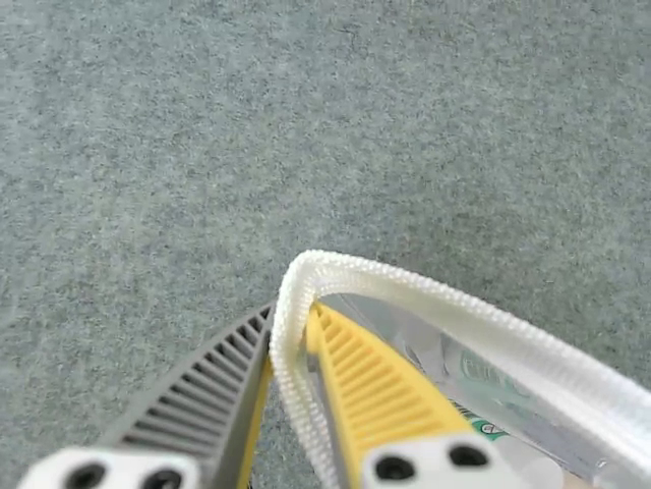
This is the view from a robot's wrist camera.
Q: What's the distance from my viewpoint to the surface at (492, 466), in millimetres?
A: Roughly 73 millimetres
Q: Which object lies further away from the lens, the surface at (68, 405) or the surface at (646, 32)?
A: The surface at (646, 32)
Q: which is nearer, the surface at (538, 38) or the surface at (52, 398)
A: The surface at (52, 398)
